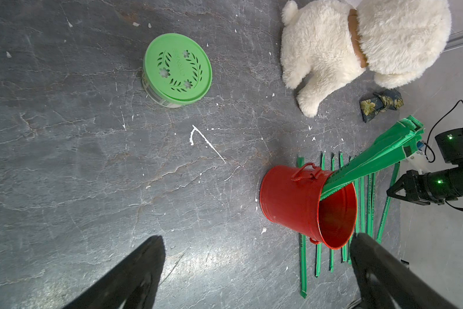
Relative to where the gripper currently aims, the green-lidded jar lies 3 inches to the left and 2 inches up.
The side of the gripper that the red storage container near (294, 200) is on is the right.
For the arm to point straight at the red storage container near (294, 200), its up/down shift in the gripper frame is 4 inches down.
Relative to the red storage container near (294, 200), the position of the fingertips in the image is lower.
